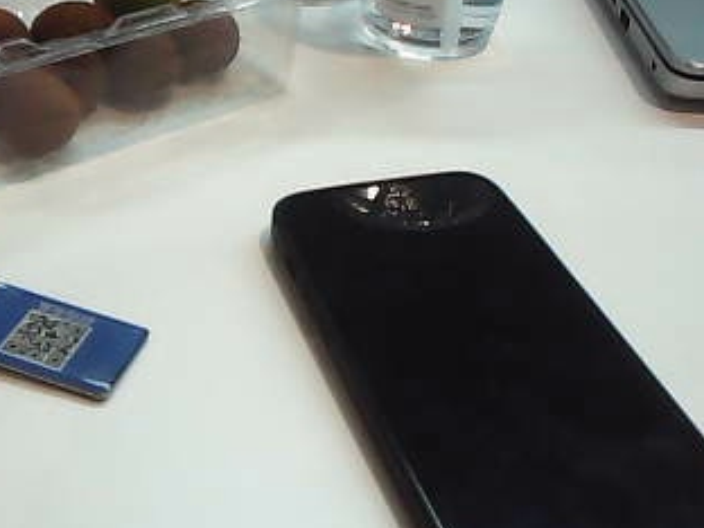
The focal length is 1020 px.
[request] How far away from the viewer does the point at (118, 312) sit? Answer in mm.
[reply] ~298mm
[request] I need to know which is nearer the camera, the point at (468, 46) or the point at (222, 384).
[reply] The point at (222, 384)
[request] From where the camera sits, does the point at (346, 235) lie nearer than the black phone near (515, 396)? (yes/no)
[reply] No
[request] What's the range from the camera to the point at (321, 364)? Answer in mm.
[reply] ~290mm
